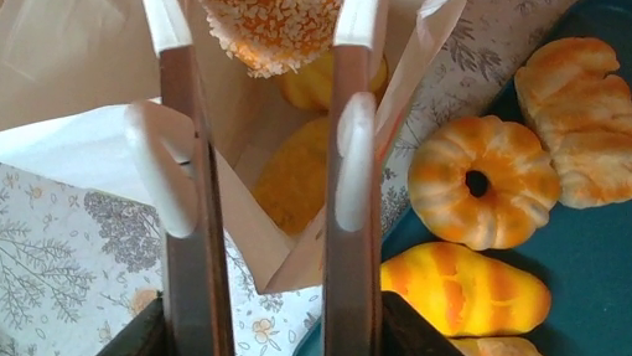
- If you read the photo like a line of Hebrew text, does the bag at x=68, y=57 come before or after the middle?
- After
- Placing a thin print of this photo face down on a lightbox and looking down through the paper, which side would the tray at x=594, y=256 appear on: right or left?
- Left
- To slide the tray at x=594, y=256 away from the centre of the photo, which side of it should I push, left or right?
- Left
